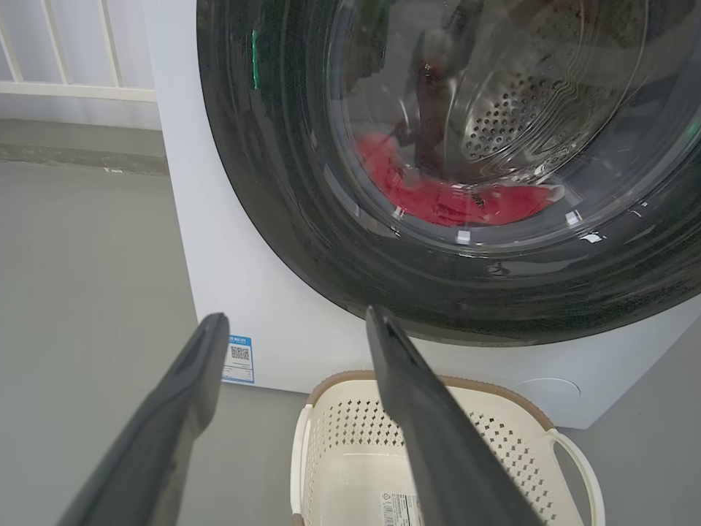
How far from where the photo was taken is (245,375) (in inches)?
20.00

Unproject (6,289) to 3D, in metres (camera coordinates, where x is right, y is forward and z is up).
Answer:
(-0.653, 0.598, -0.053)

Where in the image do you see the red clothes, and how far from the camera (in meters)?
(439, 201), 0.376 meters

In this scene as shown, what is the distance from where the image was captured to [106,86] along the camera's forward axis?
946 mm

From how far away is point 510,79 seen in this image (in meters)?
0.318

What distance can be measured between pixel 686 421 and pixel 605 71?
23.67 inches

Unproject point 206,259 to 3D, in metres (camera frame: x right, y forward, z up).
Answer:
(-0.159, 0.380, 0.003)

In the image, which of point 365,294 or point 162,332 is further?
point 162,332

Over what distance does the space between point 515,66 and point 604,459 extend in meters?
0.539

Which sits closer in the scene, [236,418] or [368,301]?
[368,301]

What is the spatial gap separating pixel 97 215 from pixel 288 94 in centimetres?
81.3

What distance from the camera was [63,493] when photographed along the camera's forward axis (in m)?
0.375

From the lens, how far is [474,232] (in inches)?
14.86

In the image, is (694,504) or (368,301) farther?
(694,504)

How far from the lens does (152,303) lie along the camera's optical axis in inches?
24.81

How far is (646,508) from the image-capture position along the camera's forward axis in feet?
1.608

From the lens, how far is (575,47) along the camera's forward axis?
0.983 feet

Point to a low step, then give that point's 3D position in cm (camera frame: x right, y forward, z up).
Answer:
(24,138), at (-103.1, 99.0, 39.6)

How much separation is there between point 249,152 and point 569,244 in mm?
296
